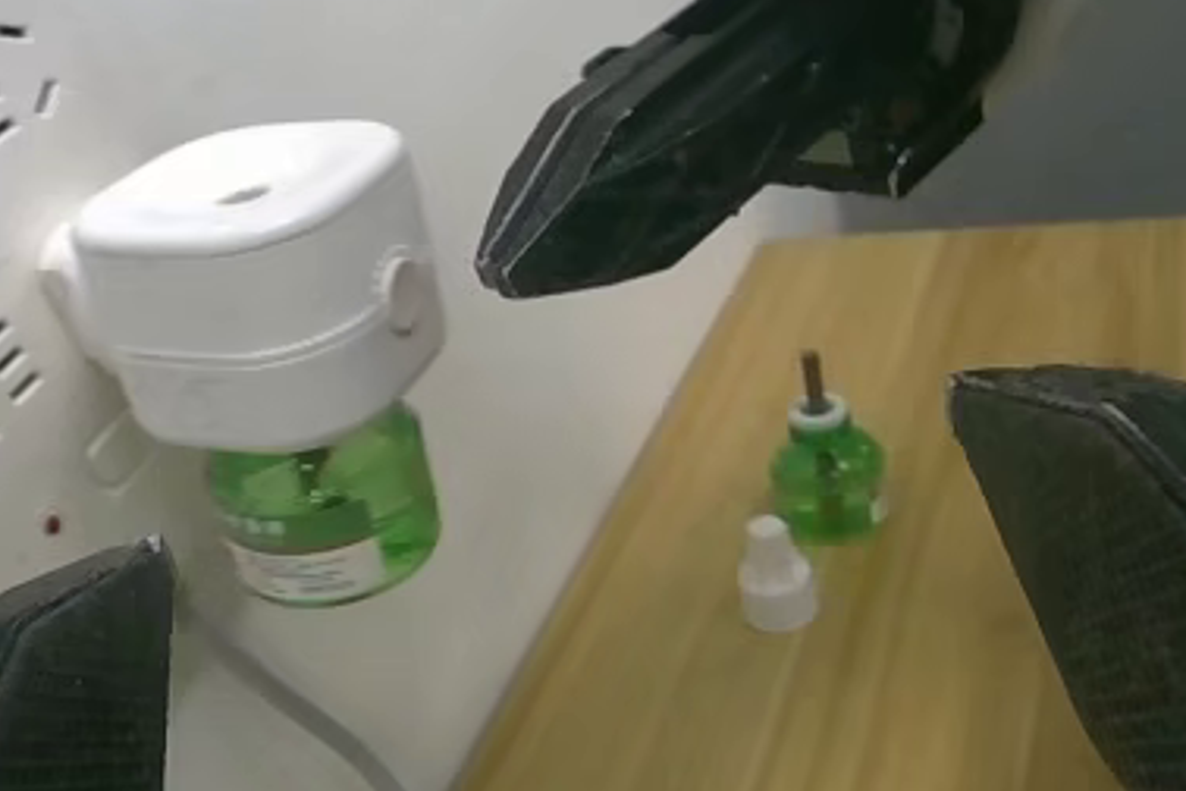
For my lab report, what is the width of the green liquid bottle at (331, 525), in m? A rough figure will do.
0.04
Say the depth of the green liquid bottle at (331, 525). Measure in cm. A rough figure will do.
23
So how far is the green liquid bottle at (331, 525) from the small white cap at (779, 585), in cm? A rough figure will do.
25
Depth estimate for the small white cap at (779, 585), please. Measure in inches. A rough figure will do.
17
